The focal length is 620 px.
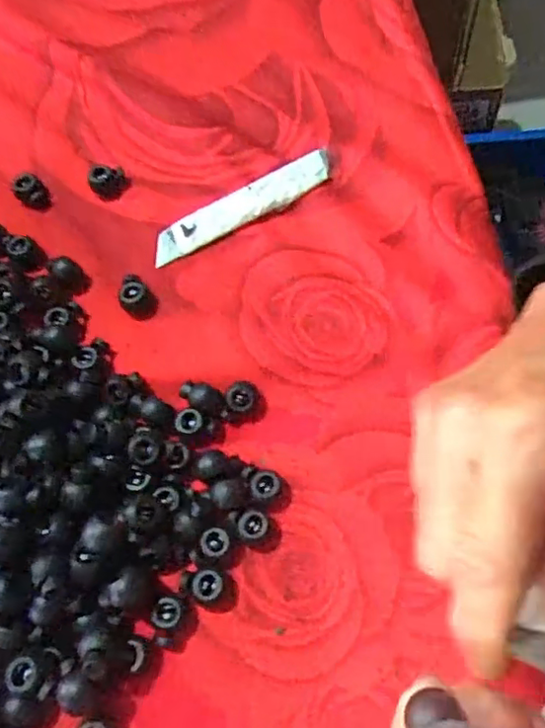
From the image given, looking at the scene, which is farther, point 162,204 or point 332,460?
point 162,204

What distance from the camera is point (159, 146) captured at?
1.121 ft

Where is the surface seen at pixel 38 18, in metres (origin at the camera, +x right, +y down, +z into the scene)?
(-0.146, -0.217, 0.387)

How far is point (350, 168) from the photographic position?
32.5cm

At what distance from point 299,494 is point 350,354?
0.223ft

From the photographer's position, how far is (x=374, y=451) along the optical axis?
0.897ft

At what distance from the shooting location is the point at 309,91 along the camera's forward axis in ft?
1.133

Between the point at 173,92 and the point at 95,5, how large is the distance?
105mm

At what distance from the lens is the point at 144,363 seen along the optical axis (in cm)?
29.6

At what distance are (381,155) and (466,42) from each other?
725 mm

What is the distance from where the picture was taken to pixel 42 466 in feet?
0.825

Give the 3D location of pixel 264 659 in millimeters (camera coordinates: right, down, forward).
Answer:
(-3, 116, 247)

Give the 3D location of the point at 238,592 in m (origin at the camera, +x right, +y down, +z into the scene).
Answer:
(-0.014, 0.094, 0.257)

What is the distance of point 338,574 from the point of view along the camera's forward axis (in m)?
0.257

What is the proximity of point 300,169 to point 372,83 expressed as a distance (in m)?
0.078

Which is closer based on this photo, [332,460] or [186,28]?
[332,460]

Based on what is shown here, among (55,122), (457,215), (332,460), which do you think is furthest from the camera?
(55,122)

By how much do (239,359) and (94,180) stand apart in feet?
0.418

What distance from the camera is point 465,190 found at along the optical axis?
32.1cm

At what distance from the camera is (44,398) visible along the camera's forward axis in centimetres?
26.5

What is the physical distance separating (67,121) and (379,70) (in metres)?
0.182

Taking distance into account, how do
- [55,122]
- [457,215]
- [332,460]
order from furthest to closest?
[55,122] > [457,215] > [332,460]

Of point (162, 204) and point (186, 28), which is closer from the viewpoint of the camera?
point (162, 204)
